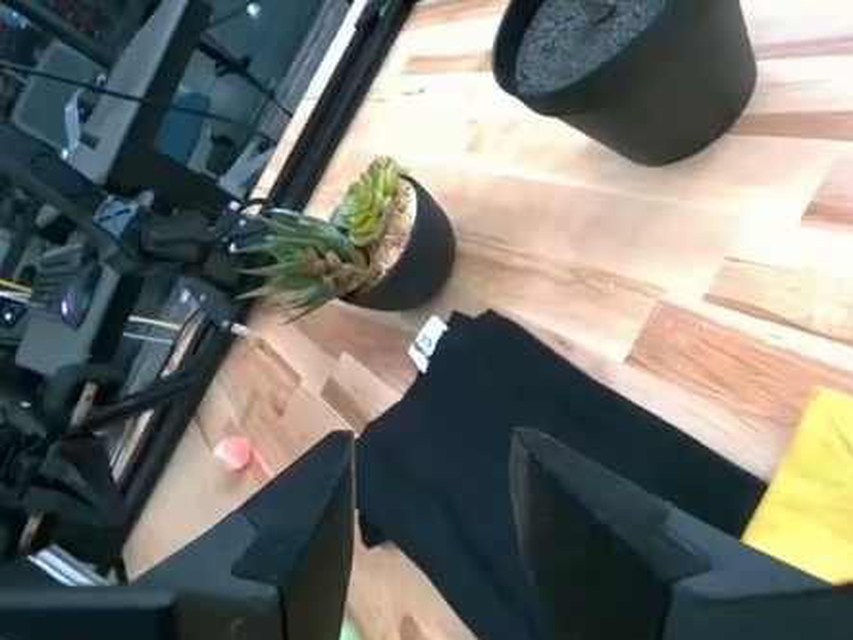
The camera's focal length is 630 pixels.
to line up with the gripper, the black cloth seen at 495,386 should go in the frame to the left.
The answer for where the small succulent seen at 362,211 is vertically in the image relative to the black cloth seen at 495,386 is up.
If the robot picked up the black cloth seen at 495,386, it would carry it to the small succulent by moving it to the left in the frame.
